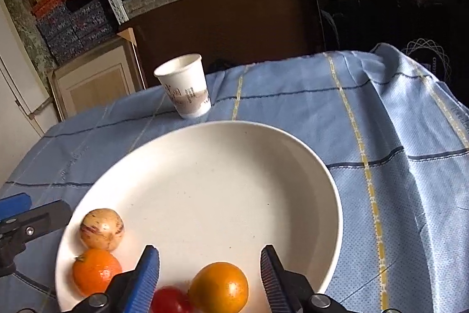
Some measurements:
Input: Poking the striped pale fruit located at (101, 229) so it drifts toward the paper cup: left or right side, as the camera sees it?
Output: Left.
Input: If I crop a thin strip at a time from the left side, which of the paper cup or the mandarin located at (96, 271) stays in the picture longer?
Output: The paper cup.
Input: If a background remover erased everything farther away than the nearer of the mandarin located at (96, 271) and the paper cup, would the mandarin located at (96, 271) be erased?
Output: No.
Input: Panning a tight window horizontally from the small red tomato located at (171, 305) toward the mandarin located at (96, 271): is that a pan to the right or left?
Output: Left.
Input: If the striped pale fruit located at (101, 229) were shoved to the right across the picture, would it head toward the middle or the edge?
Output: The middle.
Input: If the striped pale fruit located at (101, 229) and the round orange fruit located at (218, 290) were lined up directly in front of the lens without changing how far each is from it, which would be at least partly hidden, the striped pale fruit located at (101, 229) or the round orange fruit located at (218, 290)?
Output: The striped pale fruit.
